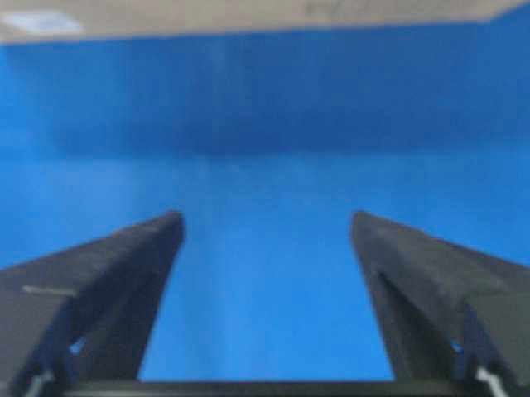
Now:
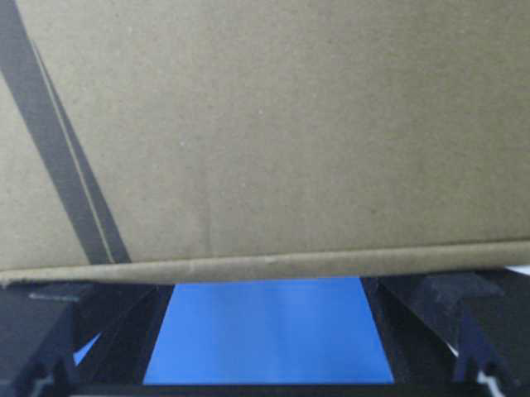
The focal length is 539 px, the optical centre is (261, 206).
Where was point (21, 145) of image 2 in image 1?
out of view
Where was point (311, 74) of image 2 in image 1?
out of view
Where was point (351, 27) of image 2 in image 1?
out of view
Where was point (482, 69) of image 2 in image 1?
out of view
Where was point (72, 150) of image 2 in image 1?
out of view
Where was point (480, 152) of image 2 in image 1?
out of view
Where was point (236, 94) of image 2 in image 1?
out of view
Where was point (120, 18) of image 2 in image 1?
out of view
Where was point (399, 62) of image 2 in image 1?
out of view
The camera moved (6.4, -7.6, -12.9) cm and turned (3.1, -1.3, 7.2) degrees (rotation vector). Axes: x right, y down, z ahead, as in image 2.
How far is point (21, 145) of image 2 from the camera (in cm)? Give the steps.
Match in image 1: out of view, so can't triangulate
Depth ≈ 9.5 cm
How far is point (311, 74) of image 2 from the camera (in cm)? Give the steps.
Match in image 1: out of view, so can't triangulate
Depth ≈ 8.9 cm
